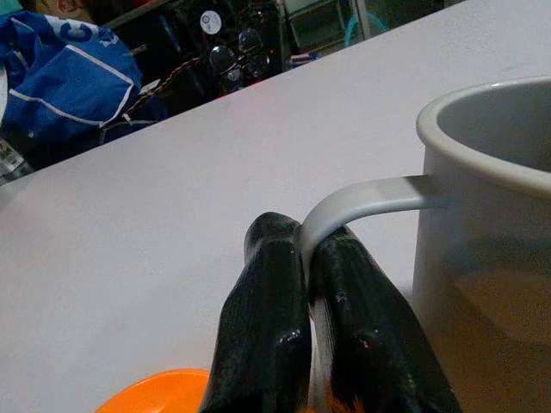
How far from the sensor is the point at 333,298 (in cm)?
6.6

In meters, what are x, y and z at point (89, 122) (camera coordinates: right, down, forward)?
(-0.363, -0.158, 0.679)

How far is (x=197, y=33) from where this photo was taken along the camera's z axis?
80.2cm

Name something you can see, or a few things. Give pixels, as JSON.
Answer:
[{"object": "grey mug", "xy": [481, 249]}]

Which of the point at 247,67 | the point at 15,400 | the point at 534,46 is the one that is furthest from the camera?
the point at 247,67

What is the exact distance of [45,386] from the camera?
0.216 m

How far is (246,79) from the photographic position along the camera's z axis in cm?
68.6

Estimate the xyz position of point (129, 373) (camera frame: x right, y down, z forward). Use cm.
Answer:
(-8.2, 9.6, 19.6)

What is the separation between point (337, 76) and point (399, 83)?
91 mm

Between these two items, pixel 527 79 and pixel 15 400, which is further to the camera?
pixel 15 400

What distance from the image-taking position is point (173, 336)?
0.205m

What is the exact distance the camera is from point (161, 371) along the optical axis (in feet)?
0.620

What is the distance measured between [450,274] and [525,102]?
66 millimetres

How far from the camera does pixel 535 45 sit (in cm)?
30.1

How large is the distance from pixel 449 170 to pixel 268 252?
0.153 ft

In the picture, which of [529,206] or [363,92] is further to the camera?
[363,92]

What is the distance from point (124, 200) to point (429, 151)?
349 mm

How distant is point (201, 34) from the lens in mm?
797
